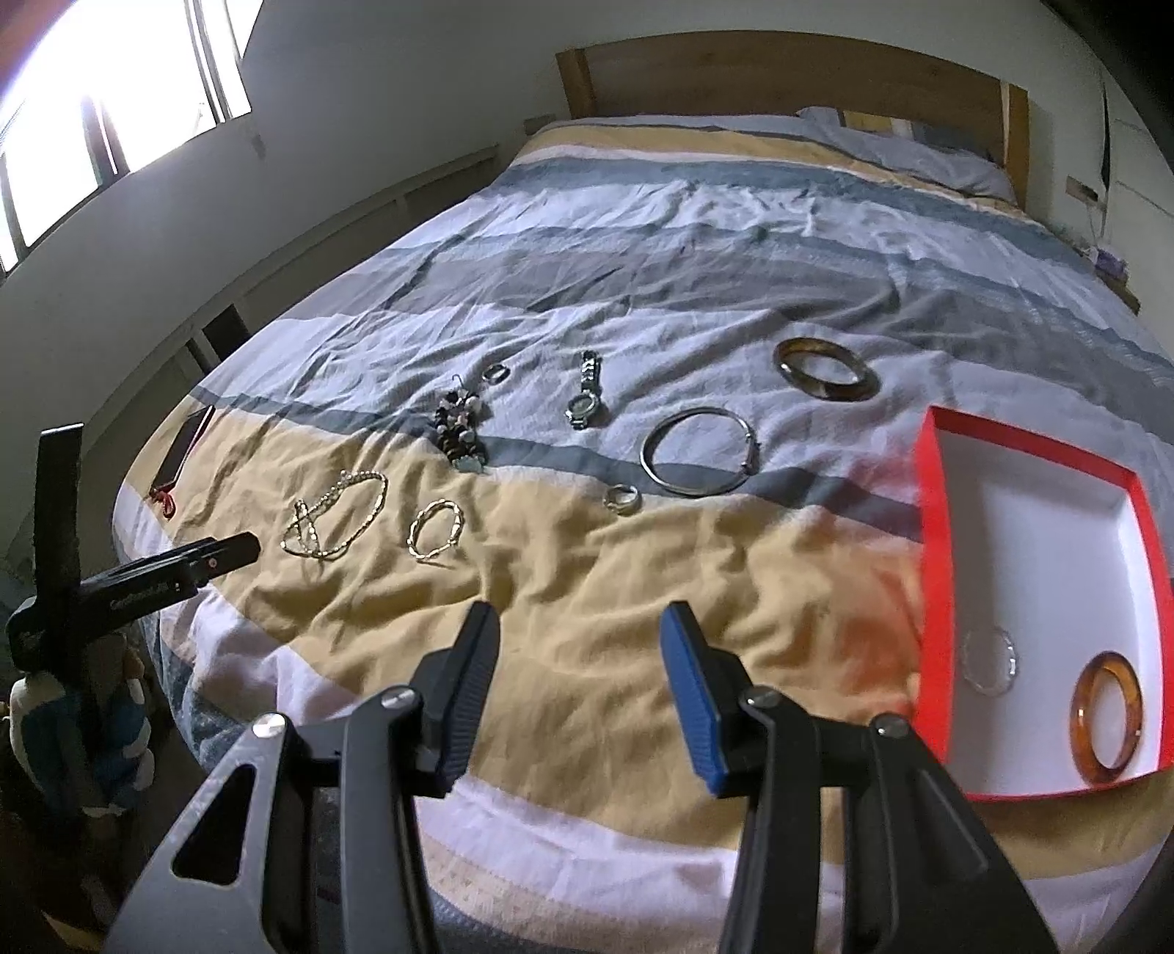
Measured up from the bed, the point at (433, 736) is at 11 centimetres.
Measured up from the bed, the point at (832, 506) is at 0 centimetres.
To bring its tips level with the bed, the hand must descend 7 centimetres.
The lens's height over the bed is 19 centimetres.
